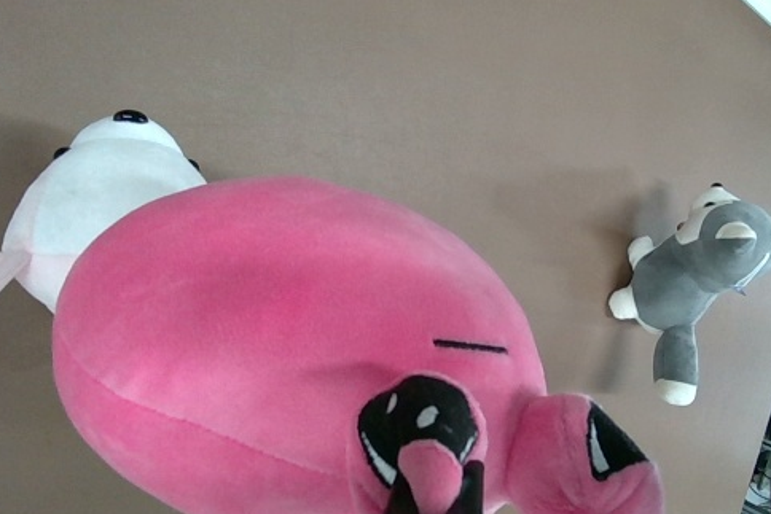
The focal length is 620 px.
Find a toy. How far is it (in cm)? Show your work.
Position in the image: (279, 344)
Edges: (54, 363), (541, 370)
Span in the image = sqrt((541 - 54)**2 + (370 - 363)**2) = 487 px
Actual span ~ 14.3 cm
Depth = focal length * actual span / span in the image = 620 * 14.3 / 487 = 18.2 cm
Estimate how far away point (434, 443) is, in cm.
14.6
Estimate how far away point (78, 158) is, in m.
0.30
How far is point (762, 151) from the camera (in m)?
0.94
